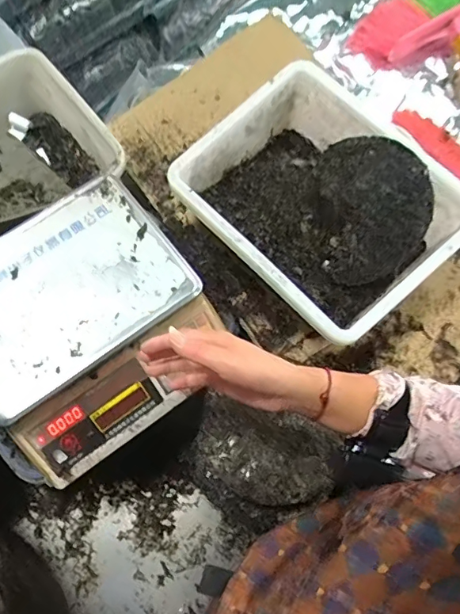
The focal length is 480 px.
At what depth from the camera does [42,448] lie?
0.601 metres

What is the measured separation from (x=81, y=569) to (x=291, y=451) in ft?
1.389

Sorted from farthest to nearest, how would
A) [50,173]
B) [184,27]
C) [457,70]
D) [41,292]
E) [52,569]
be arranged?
1. [184,27]
2. [457,70]
3. [50,173]
4. [52,569]
5. [41,292]

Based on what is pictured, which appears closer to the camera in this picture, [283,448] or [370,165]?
[283,448]

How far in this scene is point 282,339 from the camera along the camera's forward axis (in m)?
0.765

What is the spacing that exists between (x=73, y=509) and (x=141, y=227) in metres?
0.498

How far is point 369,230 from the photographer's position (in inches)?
29.34

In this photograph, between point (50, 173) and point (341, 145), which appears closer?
point (341, 145)

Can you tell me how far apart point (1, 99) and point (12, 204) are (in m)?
0.206

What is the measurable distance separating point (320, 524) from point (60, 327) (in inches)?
15.53

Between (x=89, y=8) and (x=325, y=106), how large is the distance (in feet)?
2.775

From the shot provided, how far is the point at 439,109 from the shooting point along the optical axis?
943 mm

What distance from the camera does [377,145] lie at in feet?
2.376

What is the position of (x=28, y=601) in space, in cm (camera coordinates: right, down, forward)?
(-29.6, 43.4, 62.6)

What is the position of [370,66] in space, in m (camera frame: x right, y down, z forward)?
(0.242, -0.416, 0.943)

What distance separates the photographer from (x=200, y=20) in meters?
1.523

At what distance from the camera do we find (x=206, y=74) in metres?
0.873

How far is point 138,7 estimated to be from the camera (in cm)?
137.7

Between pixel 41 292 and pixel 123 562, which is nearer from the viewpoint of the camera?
pixel 41 292

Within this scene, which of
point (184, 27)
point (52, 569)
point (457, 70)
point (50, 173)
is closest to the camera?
point (52, 569)

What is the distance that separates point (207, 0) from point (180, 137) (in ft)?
3.005

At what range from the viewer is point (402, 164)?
712 millimetres

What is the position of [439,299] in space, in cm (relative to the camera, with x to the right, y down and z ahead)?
(32.3, -0.5, 79.3)
